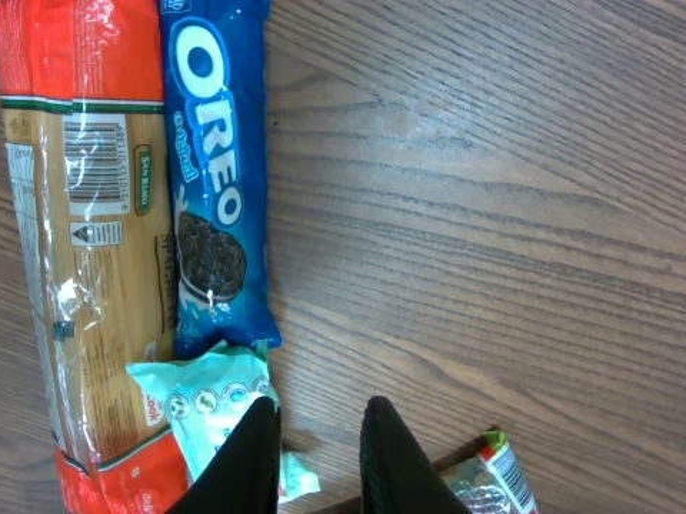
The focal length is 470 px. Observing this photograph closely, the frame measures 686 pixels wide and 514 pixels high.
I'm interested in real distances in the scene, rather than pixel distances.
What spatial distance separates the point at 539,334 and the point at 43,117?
28.3 cm

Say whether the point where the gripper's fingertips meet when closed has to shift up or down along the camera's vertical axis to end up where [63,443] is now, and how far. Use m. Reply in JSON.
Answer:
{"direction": "down", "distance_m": 0.064}

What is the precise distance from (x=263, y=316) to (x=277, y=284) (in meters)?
0.028

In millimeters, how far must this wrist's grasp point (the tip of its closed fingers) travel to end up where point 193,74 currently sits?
161

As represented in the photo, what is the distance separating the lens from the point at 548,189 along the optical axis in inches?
10.21

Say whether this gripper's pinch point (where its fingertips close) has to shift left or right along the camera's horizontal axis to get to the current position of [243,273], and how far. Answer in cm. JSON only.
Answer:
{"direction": "left", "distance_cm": 4.3}

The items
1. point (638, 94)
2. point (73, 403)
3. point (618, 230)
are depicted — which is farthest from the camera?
point (618, 230)

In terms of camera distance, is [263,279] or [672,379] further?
[672,379]

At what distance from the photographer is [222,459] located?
6.8cm

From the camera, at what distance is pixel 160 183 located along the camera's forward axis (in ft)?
0.730

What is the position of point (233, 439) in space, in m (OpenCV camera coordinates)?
(-0.018, 0.030, 0.075)

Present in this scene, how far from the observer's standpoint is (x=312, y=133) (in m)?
0.244

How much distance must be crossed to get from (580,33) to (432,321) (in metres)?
0.169

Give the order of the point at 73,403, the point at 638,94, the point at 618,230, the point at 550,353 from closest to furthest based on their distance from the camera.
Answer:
the point at 73,403 → the point at 638,94 → the point at 618,230 → the point at 550,353

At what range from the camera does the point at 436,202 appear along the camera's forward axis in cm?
25.8

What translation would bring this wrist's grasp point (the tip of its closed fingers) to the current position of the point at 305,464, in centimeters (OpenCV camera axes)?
(-1.7, 9.6, 19.4)

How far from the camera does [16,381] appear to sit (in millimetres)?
276

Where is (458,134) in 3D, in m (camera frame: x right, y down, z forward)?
(0.060, -0.064, 0.248)

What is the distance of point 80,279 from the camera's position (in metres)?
0.206

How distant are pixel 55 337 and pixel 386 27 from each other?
0.721 feet

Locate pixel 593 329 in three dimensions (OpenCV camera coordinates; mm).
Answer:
(150, 43, 286)

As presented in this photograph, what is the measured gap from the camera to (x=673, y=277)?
279 millimetres

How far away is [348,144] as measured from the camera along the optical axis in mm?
246

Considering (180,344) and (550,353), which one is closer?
(180,344)

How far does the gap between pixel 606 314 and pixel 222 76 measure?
9.92 inches

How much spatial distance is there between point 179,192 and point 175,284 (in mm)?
55
